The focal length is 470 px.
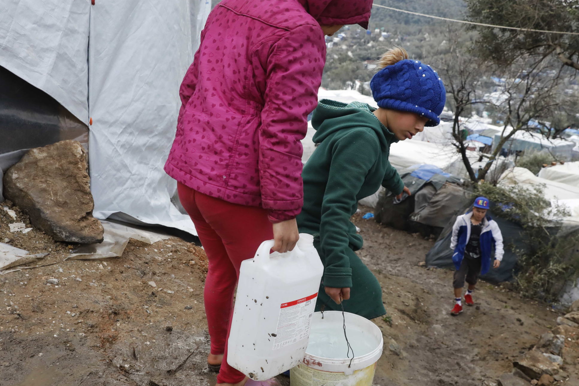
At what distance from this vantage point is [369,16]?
66.5 inches

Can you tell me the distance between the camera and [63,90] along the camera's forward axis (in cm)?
349

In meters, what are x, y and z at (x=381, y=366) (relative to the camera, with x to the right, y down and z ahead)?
(0.65, 1.22, 3.29)

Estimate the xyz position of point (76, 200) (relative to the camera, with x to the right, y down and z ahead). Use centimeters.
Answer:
(-146, 5, 333)

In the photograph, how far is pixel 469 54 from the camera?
7825 millimetres

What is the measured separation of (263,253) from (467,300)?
5.11m

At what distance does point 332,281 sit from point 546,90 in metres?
9.94

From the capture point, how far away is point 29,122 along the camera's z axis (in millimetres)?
3412

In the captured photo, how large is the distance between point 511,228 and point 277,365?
22.4 feet

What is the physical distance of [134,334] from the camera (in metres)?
2.44

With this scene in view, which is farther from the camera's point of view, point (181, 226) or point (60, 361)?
point (181, 226)

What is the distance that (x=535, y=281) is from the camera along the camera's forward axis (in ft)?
23.0

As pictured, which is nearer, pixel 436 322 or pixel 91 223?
pixel 91 223

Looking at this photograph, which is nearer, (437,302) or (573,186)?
(437,302)

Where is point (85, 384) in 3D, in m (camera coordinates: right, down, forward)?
(-0.78, 0.74, 1.88)

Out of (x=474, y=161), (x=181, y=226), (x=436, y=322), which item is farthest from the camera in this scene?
(x=474, y=161)

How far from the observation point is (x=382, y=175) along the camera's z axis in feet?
6.66

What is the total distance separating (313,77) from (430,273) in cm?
685

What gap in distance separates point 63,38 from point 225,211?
2.63 m

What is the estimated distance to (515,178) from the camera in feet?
35.3

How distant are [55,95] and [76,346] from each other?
199 cm

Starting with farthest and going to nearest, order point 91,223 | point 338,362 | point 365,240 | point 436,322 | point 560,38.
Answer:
point 365,240, point 560,38, point 436,322, point 91,223, point 338,362

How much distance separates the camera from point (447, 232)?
8.12m
